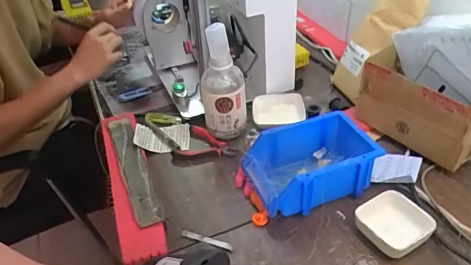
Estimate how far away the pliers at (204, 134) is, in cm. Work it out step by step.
Edge pixels: (172, 150), (238, 150)
True size across the line of sight ≈ 12.1 cm
Size in pixels = 238 - 172 = 66 px
Focal length ≈ 400 px
Distance = focal length · true size / size in pixels = 400 · 12.1 / 66 = 73.3 cm
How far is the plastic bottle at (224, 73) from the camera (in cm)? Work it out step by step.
Edge pixels: (217, 22), (226, 139)
True size across the line of sight ≈ 20.7 cm
Size in pixels = √((226 - 217)² + (139 - 22)²) = 117 px
Distance = focal length · true size / size in pixels = 400 · 20.7 / 117 = 70.8 cm
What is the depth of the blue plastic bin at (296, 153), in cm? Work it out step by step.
Edge pixels: (254, 187), (378, 143)
True size across the line of sight ≈ 20.6 cm
Size in pixels = √((378 - 254)² + (187 - 143)²) = 132 px
Distance = focal length · true size / size in pixels = 400 · 20.6 / 132 = 62.4 cm
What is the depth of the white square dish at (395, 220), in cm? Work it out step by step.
Edge pixels: (370, 199), (418, 246)
True size across the line of sight ≈ 9.2 cm
Size in pixels = √((418 - 370)² + (246 - 199)²) = 67 px
Distance = focal length · true size / size in pixels = 400 · 9.2 / 67 = 54.9 cm
